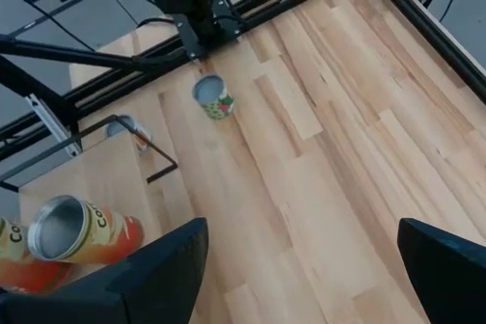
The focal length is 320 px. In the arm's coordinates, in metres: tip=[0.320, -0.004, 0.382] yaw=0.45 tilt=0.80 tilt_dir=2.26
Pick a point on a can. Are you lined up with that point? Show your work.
Can: at (82, 234)
Spot straight below the gripper: (347, 292)
Offset right in the picture ≈ -0.245 m
Offset up in the picture ≈ 0.043 m
Picture right, in the arm's axes = (cos(yaw), sin(yaw)) = (cos(0.45), sin(0.45)) = (0.900, 0.435)
Picture up, in the arm's axes = (-sin(yaw), cos(yaw)) = (-0.435, 0.900)
Move = offset right × picture right + offset up × picture up = -0.245 × (0.900, 0.435) + 0.043 × (-0.435, 0.900) = (-0.239, -0.068) m
New position = tip + move = (0.320, -0.004) + (-0.239, -0.068) = (0.081, -0.072) m
Length of the move = √((-0.239)² + (-0.068)²) = 0.248 m
Lined up (within 0.02 m)? 0.248 ≥ 0.02, so no
